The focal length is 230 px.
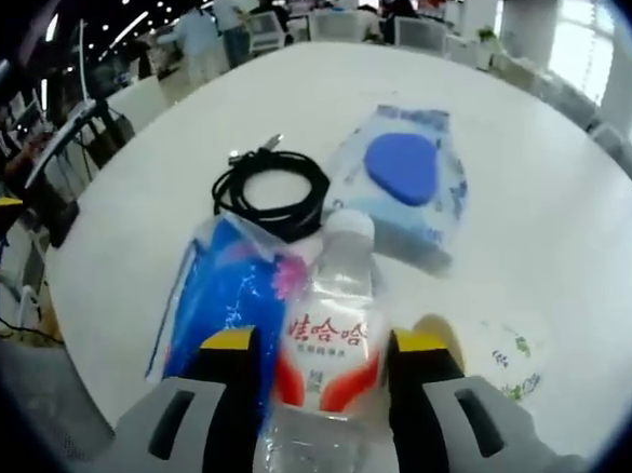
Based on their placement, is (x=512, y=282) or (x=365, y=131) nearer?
(x=512, y=282)

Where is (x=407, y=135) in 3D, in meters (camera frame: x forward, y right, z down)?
(0.231, 0.105, -0.116)

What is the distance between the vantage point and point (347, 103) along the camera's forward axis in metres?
0.312

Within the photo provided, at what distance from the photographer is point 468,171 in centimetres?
21.2

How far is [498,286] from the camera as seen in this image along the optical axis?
13.8 cm

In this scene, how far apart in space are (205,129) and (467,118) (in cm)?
43.4

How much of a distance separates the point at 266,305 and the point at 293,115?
27.4 cm

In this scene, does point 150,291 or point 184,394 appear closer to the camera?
point 184,394

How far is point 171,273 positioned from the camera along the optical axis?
0.171 metres

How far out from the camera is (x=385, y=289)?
0.496ft

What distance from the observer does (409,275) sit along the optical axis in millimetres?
155

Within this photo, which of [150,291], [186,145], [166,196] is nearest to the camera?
[150,291]

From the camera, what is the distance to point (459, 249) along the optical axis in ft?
0.527

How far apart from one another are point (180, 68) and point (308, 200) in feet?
18.674

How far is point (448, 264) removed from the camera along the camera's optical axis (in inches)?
5.96

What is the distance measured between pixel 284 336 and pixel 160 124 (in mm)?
518

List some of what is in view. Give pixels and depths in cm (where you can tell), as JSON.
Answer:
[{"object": "desk", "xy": [533, 213]}, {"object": "water bottle", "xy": [333, 332]}, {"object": "blue packet", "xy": [225, 299], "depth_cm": 12.9}]

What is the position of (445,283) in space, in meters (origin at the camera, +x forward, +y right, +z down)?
(0.147, 0.095, 0.035)
